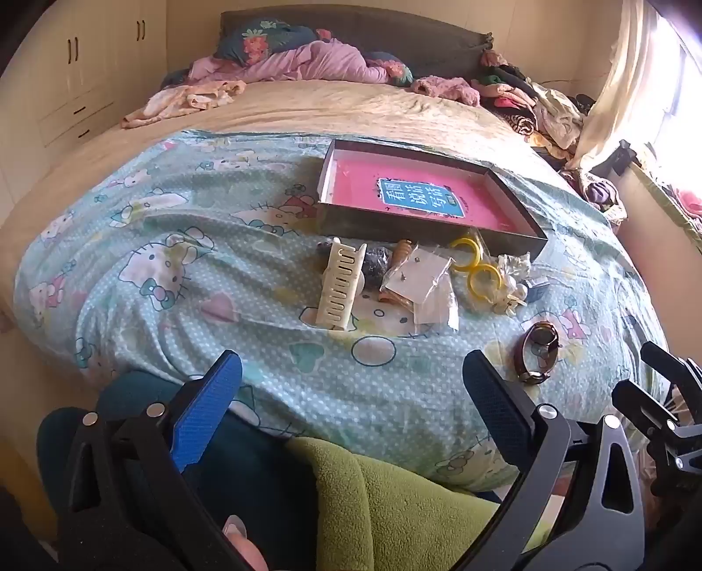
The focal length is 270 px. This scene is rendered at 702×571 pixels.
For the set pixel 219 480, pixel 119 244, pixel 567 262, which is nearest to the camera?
pixel 219 480

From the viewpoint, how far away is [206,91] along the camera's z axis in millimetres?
765

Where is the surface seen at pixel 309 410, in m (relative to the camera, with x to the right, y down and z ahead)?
(-0.031, 0.098, 0.186)

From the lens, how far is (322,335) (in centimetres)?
21.4

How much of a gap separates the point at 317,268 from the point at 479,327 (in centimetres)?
17.0

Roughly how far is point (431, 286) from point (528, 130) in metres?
1.75

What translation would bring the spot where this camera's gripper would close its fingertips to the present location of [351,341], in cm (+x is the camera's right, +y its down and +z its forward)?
(0.1, 1.5, 8.4)

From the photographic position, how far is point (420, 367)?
21.3cm

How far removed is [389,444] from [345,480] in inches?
2.81

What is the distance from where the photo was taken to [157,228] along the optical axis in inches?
10.49

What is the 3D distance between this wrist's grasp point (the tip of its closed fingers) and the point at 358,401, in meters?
0.09

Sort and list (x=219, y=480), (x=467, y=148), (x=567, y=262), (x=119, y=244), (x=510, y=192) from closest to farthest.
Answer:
(x=219, y=480) < (x=119, y=244) < (x=567, y=262) < (x=510, y=192) < (x=467, y=148)

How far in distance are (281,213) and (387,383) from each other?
23.1 centimetres

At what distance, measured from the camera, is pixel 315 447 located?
0.15 m

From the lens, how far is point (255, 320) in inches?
8.57

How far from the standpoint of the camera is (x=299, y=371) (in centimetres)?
20.6

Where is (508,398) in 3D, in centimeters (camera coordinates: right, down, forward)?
(5.2, 3.9, 7.2)

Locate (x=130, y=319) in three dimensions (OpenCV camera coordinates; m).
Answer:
(-0.216, 0.039, 0.199)

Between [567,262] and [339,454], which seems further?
[567,262]

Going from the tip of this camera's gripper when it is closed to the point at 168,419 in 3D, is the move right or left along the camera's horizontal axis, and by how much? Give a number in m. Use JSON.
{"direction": "left", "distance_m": 0.053}

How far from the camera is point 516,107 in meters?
1.20

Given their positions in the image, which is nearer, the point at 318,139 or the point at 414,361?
the point at 414,361

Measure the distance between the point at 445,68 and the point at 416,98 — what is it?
90.8 centimetres

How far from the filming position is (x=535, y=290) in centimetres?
26.1

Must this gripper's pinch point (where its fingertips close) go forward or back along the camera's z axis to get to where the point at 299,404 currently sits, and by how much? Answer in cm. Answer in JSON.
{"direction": "forward", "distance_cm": 5.6}

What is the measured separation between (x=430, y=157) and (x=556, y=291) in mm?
307

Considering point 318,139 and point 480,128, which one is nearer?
point 318,139
